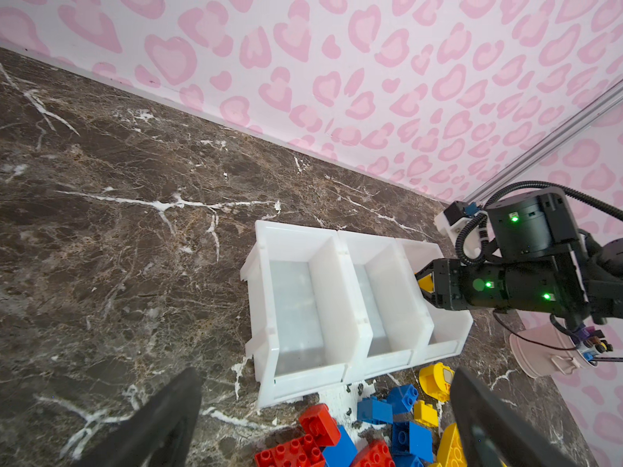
### Find the distance between the surface at (234, 353) and the camera. I need it in m. Answer in JSON.
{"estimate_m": 0.306}

### Which of the surface at (347, 378) and the surface at (191, 41) is at the front, depth-wise? Answer in JSON.
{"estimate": "surface at (347, 378)"}

### Depth-wise, which is further back, the surface at (322, 83) or the surface at (498, 155)? Answer in JSON.
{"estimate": "surface at (498, 155)"}

### The surface at (606, 370) vs the surface at (283, 280): how much deeper into the scene is the first, in m? Answer in JSON.
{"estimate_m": 0.167}

### How far are the surface at (322, 83) and the surface at (606, 370) from each other, in m? Answer in JSON.
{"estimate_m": 0.844}

### Quick check: how far is the surface at (347, 378) from the surface at (498, 155), in m? Answer in JSON.
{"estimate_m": 0.743}

### Please determine how far apart the surface at (234, 353) and the surface at (191, 41) are. I need it in m. Answer in JSON.
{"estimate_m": 0.441}

